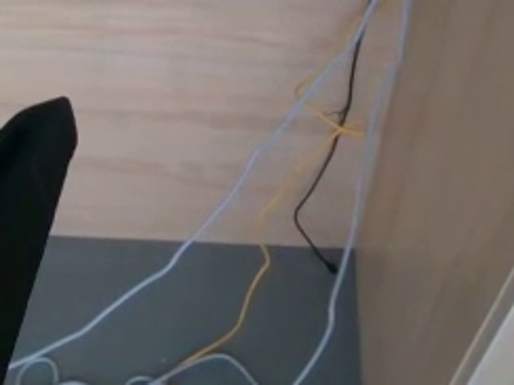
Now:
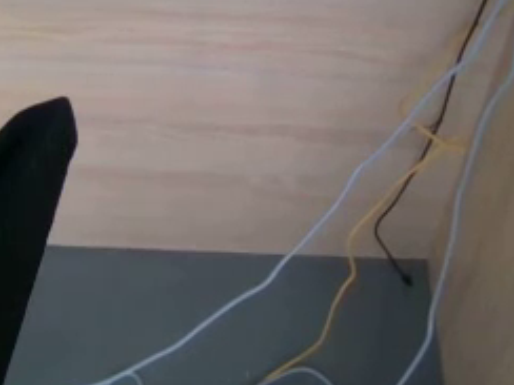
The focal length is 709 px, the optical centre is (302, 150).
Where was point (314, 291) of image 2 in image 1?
[227, 278]
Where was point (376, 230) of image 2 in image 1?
[295, 218]
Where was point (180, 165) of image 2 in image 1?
[96, 150]
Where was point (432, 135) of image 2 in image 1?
[333, 121]
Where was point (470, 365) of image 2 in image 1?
[377, 351]
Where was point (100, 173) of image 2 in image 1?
hidden
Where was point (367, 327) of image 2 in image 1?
[287, 314]
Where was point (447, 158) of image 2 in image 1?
[360, 145]
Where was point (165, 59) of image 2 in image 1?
[68, 44]
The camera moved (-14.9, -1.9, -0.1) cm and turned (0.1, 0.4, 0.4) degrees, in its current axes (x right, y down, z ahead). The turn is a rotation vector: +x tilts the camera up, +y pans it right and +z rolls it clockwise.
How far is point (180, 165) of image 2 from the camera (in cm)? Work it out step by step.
In image 1: (96, 150)
Lens distortion: small
Without the rotation = (96, 150) rotated by (-0.1, -0.4, -0.4) degrees = (91, 153)
Disparity in x = 91 - 180 = -89 px
Pixels from centre = 91 - 302 = -211 px
Depth = (focal length · move right - pixels from centre · move ahead) / disparity = (709 · (-14.9) - (-211) · (-0.1)) / (-89) = (-10564.1 - 21.1) / (-89) = -10585.2 / (-89) = 118.9 cm
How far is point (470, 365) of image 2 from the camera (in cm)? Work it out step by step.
In image 1: (377, 351)
Lens distortion: small
Without the rotation = (377, 351) rotated by (-0.1, -0.4, -0.4) degrees = (373, 352)
Disparity in x = 373 - 470 = -97 px
Pixels from centre = 373 - 302 = 71 px
Depth = (focal length · move right - pixels from centre · move ahead) / disparity = (709 · (-14.9) - 71 · (-0.1)) / (-97) = (-10564.1 - (-7.1)) / (-97) = -10557 / (-97) = 108.8 cm
